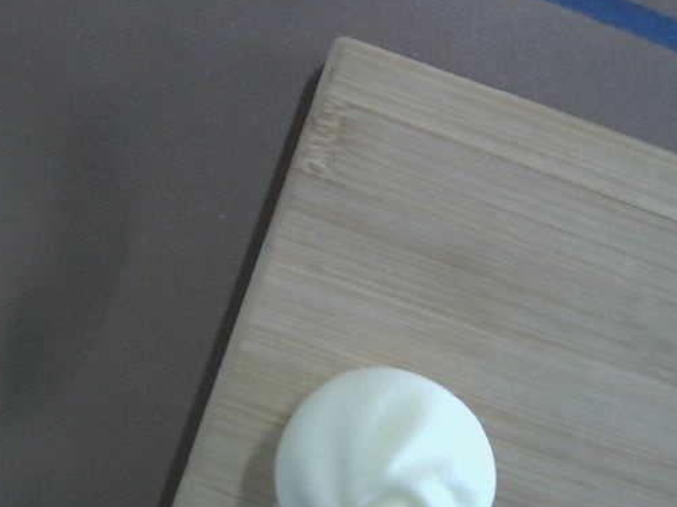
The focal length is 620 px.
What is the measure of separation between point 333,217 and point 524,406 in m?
0.077

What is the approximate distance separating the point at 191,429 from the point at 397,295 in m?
0.073

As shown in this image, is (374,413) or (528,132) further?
(528,132)

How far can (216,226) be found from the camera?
0.186 metres

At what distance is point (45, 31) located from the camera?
0.182 metres

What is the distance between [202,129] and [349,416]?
95mm

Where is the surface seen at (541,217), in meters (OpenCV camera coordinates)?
(0.059, -0.011, 0.185)

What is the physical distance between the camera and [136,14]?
18.6 cm

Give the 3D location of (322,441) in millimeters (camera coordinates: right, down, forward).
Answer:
(-4, 48, 160)

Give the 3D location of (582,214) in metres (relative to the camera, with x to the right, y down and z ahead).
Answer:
(0.071, -0.011, 0.186)

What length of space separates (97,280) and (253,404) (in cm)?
5.9

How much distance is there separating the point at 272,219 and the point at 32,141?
76 mm

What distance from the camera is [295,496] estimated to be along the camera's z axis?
159 mm

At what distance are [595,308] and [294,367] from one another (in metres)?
0.089

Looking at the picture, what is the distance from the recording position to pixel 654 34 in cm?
20.6

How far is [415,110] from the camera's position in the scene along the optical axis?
181 mm

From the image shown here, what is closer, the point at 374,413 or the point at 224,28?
the point at 374,413

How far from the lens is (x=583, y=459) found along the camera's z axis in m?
0.183

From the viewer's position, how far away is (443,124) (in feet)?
0.598

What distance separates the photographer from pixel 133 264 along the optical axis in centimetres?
18.3
